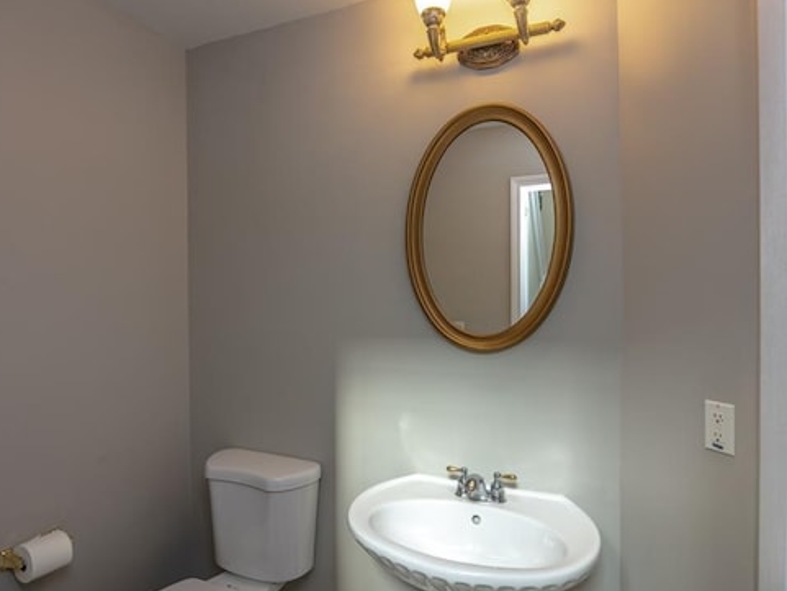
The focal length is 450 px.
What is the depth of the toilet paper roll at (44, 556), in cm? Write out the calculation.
Edges: (14, 573), (73, 546)
Actual span ≈ 19.4 cm
Apparent span = sqrt((73 - 14)^2 + (573 - 546)^2) = 65 px
Distance = focal length * actual span / apparent span = 450 * 19.4 / 65 = 134.3 cm
